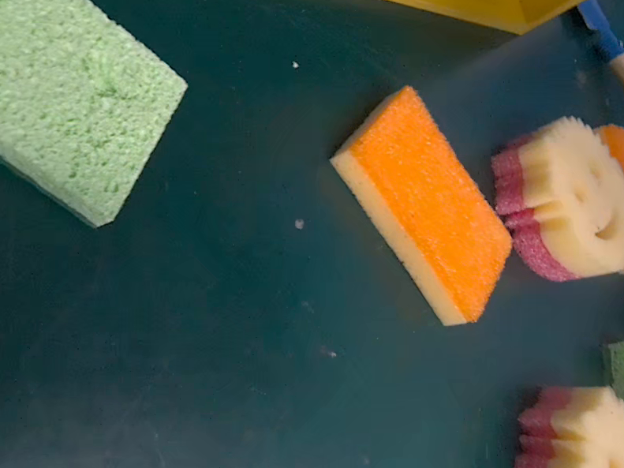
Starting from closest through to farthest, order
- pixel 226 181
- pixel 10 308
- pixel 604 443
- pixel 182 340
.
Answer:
pixel 10 308 → pixel 182 340 → pixel 226 181 → pixel 604 443

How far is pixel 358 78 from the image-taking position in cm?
33.2

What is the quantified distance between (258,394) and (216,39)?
16.3 cm

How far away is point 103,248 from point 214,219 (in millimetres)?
56

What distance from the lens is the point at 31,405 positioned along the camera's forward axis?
177 millimetres

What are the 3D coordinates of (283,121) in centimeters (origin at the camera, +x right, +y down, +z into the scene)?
(-1.7, -5.5, 28.4)

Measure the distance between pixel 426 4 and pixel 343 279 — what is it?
208 millimetres

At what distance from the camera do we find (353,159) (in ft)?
0.958

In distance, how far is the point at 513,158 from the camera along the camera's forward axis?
0.387 meters

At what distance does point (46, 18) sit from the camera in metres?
0.183

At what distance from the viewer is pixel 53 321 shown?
18.7 centimetres

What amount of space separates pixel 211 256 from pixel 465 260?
0.156 m

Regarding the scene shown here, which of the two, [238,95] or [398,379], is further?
[398,379]

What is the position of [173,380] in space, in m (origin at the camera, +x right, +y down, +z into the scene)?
(-0.059, 0.056, 0.215)

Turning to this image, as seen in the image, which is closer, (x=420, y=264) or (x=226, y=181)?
(x=226, y=181)

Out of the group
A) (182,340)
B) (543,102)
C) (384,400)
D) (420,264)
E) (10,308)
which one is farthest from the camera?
(543,102)

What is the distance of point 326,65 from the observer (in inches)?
12.45

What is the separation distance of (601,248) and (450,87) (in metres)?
0.136

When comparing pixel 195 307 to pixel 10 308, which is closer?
pixel 10 308

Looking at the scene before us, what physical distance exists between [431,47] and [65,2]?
10.62 inches

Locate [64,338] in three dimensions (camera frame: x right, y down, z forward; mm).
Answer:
(-94, 37, 189)

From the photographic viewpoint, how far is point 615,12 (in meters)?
0.634

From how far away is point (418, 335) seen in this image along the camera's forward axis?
12.51 inches
